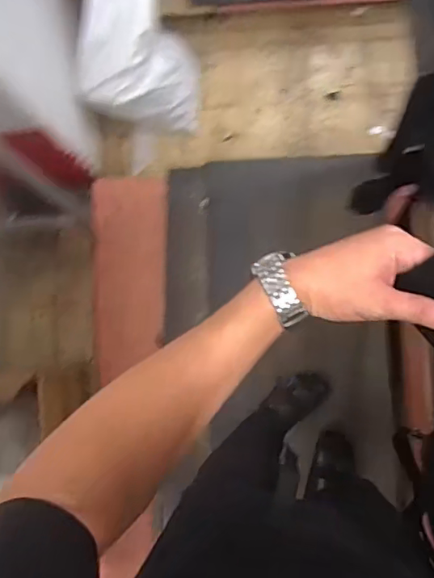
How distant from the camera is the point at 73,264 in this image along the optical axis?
66.78 inches

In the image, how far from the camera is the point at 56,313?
1693mm

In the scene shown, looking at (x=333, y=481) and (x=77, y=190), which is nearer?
(x=333, y=481)

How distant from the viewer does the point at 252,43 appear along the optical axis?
1.803 meters

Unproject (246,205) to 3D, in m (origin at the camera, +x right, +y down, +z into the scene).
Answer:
(0.091, -0.250, 1.590)

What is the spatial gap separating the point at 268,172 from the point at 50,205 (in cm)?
64.7

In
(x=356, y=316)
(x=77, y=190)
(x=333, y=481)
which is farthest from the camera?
(x=77, y=190)

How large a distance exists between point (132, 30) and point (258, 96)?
0.496m

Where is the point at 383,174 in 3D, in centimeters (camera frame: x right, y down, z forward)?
(22.2, -15.2, 68.7)

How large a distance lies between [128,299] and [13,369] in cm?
40.1

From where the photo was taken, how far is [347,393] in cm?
139.0

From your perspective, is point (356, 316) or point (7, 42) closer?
point (356, 316)

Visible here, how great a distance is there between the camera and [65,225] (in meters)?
1.656

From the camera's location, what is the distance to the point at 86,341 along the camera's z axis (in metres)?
1.717

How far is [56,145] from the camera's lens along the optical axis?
1514 mm

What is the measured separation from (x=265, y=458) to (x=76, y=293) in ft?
2.549

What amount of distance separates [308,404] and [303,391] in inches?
1.44

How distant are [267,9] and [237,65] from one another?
0.199 metres

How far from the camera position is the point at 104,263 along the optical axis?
1.689 metres

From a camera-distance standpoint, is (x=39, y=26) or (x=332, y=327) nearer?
(x=332, y=327)

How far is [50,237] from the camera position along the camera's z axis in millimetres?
1652

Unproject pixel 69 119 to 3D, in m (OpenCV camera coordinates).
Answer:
(-0.527, -0.615, 1.994)

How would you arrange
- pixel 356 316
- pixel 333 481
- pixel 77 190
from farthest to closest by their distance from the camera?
pixel 77 190 > pixel 333 481 > pixel 356 316
